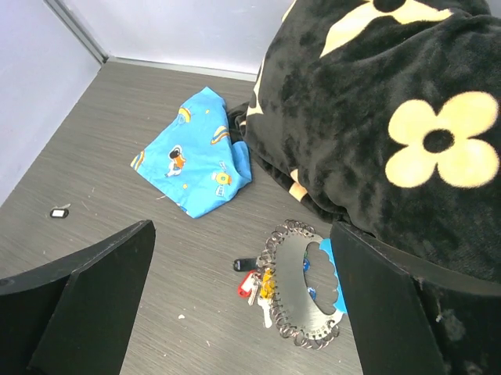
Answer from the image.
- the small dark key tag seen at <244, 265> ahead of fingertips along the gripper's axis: 15.8 cm
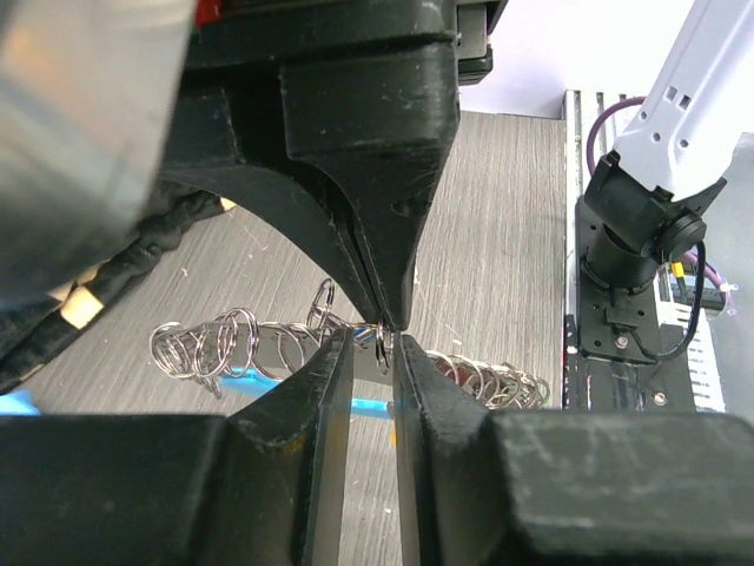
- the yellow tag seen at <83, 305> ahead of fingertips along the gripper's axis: 19.0 cm
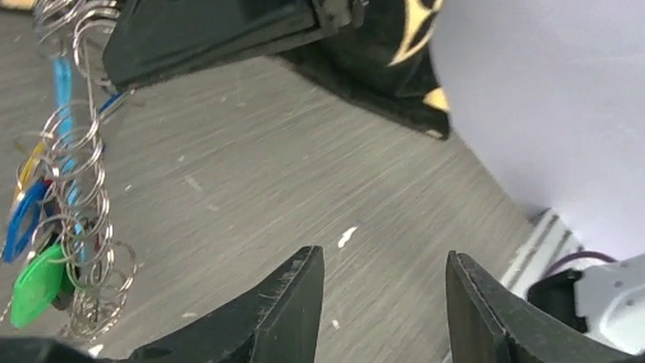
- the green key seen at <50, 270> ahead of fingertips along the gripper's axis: 1.0 cm
